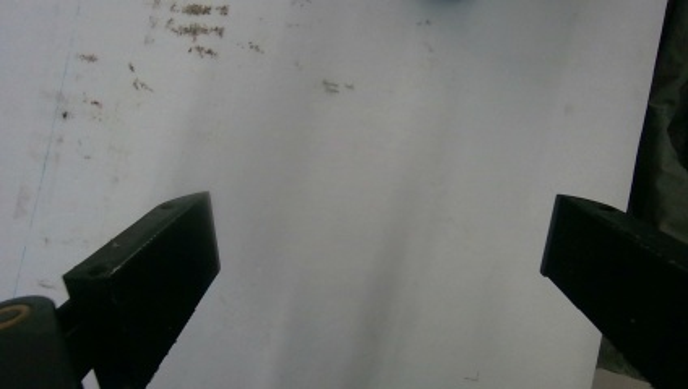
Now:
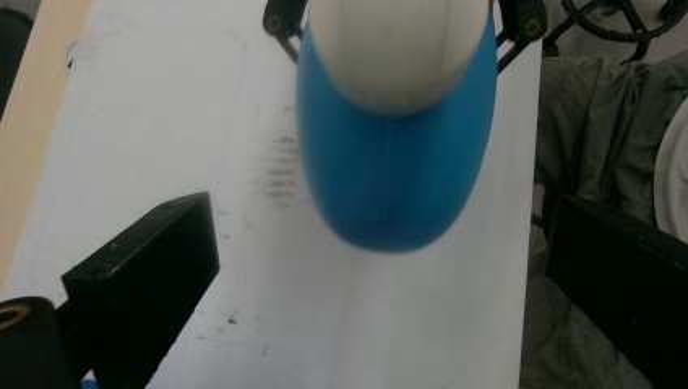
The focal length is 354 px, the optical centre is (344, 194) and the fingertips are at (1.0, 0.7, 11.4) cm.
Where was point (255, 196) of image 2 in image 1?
[154, 31]
